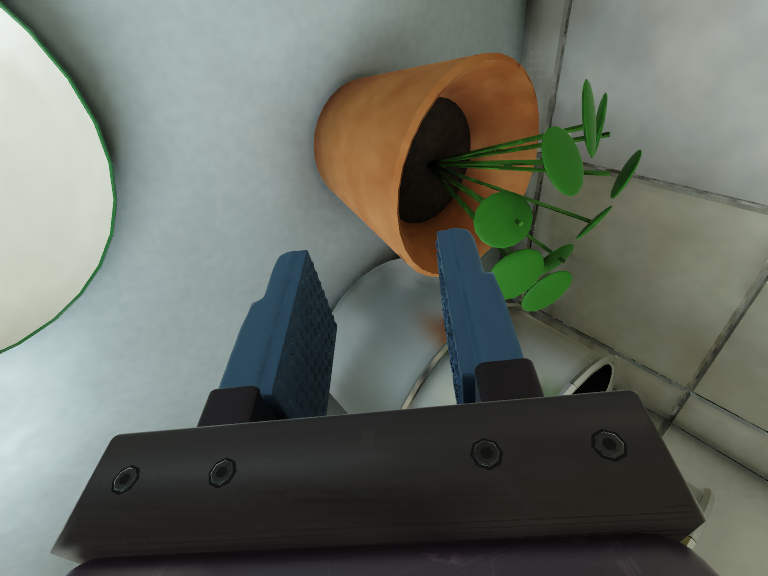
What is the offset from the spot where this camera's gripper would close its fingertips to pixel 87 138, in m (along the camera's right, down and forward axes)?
(-0.138, -0.069, 0.048)

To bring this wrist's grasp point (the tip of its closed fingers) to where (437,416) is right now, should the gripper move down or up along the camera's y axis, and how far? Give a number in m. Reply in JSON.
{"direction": "down", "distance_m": 0.023}

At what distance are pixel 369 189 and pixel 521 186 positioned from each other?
0.394 feet

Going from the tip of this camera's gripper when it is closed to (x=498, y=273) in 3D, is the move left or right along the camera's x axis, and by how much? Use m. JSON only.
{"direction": "right", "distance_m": 0.056}

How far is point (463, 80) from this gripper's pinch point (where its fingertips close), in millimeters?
146

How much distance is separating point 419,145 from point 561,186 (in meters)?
0.113

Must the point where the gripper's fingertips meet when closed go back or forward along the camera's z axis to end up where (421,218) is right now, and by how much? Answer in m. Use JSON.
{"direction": "forward", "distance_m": 0.141}

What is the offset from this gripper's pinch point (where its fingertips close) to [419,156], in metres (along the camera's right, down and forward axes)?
(0.024, -0.083, 0.114)

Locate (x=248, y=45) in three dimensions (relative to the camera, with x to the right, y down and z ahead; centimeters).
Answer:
(-7.8, -14.0, 22.1)

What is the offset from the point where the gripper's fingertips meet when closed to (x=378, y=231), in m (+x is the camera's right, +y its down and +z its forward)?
(-0.002, -0.033, 0.100)

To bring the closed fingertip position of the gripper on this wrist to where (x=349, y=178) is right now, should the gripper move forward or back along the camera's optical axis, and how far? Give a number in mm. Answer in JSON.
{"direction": "forward", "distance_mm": 102}

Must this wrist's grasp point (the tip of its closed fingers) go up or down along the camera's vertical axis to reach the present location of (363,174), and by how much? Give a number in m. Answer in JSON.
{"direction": "up", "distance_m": 0.062}

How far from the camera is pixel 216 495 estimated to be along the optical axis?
0.201 feet

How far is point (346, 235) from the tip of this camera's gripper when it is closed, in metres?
0.207

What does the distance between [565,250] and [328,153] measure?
0.522 ft

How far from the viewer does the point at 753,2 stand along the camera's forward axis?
0.795 ft

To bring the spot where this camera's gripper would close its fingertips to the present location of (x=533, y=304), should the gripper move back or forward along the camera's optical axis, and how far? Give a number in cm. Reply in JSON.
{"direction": "forward", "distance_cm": 7.7}

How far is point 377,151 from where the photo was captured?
201 mm

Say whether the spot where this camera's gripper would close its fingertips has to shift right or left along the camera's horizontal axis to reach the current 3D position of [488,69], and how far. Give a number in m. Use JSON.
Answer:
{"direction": "right", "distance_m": 0.056}

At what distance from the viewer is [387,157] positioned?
0.633 ft
